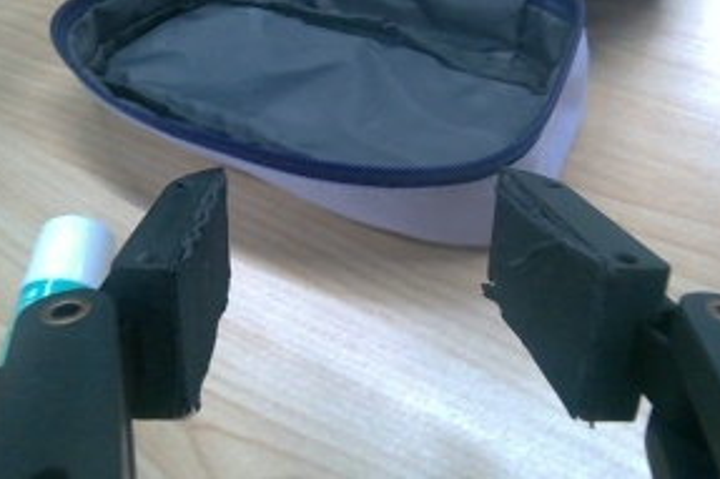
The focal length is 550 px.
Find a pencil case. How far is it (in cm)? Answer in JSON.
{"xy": [347, 51], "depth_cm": 25.0}
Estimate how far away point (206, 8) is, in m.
0.296
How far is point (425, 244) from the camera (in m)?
0.182
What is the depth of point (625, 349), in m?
0.071
